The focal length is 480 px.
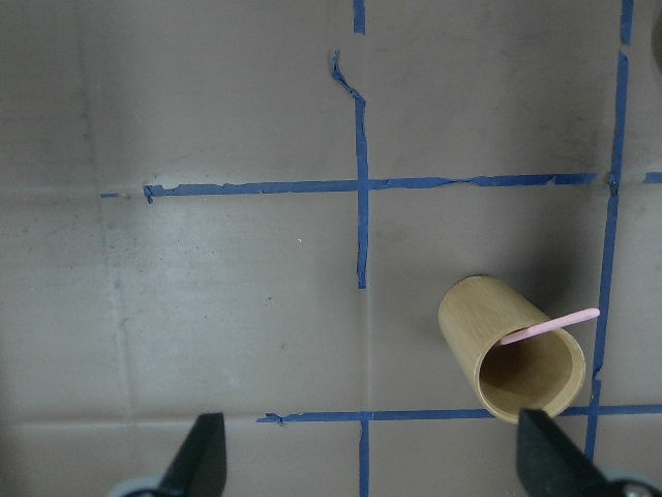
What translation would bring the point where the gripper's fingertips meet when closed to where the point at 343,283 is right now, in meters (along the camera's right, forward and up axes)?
(-0.004, 0.308, 0.023)

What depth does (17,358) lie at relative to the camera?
487 mm

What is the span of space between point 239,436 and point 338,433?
0.10m

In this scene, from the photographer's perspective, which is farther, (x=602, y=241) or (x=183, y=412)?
(x=183, y=412)

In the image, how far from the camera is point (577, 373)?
352 millimetres

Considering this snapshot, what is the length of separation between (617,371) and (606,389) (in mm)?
22

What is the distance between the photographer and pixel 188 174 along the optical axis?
44.8cm

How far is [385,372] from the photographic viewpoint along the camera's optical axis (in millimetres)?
486

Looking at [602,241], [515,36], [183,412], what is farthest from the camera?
[183,412]

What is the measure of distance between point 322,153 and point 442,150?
111 mm

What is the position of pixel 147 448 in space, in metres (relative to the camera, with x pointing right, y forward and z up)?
(-0.201, 0.506, -0.216)

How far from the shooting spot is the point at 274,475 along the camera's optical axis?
511 millimetres

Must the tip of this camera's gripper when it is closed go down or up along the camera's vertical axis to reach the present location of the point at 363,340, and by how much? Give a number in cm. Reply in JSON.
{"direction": "down", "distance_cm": 3.5}

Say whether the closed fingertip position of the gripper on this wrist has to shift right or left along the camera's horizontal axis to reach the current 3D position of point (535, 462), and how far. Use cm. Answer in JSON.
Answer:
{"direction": "right", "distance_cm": 4.4}

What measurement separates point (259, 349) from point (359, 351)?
101 millimetres

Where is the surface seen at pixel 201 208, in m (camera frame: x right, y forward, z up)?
(-0.129, 0.454, 0.035)

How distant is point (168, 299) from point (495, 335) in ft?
1.01

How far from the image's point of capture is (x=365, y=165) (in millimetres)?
445

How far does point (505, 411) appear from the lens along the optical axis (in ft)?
1.18

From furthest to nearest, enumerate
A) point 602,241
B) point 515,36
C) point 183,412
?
1. point 183,412
2. point 602,241
3. point 515,36

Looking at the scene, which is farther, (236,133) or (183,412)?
(183,412)

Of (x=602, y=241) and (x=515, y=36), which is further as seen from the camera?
(x=602, y=241)

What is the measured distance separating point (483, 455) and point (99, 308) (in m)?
0.42

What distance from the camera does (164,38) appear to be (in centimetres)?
42.5

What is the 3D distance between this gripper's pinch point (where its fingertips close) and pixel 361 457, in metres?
0.38

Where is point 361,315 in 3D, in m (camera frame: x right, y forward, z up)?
(0.024, 0.474, -0.069)

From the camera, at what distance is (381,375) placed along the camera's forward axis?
48.7 cm
